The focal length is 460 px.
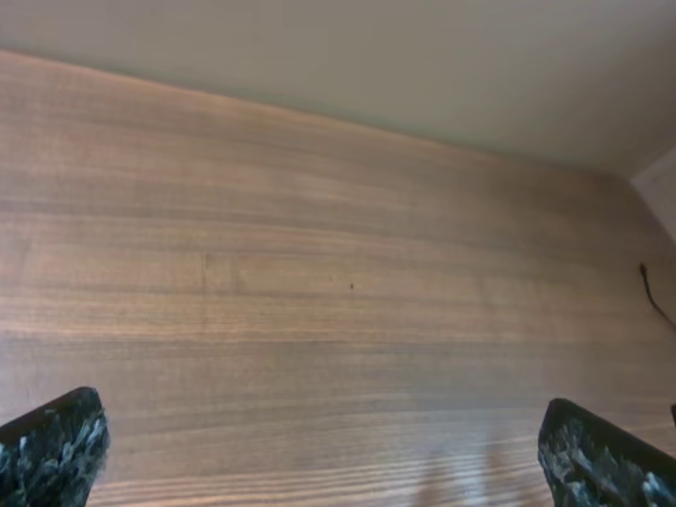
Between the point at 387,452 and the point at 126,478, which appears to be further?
the point at 387,452

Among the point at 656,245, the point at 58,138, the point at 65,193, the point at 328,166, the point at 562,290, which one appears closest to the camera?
the point at 65,193

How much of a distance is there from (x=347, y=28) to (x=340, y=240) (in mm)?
292

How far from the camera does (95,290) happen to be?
0.418 metres

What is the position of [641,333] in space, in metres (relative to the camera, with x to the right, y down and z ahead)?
(0.476, 0.125, 0.720)

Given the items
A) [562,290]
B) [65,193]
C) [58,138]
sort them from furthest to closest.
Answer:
[562,290]
[58,138]
[65,193]

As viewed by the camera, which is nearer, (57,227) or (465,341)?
(57,227)

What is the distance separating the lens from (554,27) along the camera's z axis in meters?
0.683

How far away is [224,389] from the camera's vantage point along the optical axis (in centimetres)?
41.4

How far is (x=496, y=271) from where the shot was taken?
0.667m

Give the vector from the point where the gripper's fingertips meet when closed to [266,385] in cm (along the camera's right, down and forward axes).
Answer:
(-6.5, 9.1, 33.7)

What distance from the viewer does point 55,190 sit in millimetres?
461

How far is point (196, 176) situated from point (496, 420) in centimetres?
44.9

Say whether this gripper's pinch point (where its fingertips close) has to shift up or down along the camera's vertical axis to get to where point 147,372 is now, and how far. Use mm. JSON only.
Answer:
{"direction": "down", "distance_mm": 70}

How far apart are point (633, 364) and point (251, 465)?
57.8 centimetres

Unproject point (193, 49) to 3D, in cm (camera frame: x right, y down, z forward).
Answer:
(-19.2, -27.1, 60.2)

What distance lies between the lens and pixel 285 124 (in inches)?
26.30

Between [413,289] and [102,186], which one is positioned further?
[413,289]

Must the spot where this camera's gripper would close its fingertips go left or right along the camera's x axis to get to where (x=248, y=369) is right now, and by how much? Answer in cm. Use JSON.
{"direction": "left", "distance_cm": 8.3}

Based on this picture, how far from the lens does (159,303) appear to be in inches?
17.20

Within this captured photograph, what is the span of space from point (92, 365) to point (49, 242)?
0.133m

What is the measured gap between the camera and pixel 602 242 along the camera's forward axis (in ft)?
2.732

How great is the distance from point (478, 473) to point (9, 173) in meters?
0.566

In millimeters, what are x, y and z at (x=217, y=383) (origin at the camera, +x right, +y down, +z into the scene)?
(-110, 119, 414)

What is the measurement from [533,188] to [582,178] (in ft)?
0.606

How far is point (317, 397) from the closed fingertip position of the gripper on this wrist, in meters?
0.366

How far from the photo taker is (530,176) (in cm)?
86.9
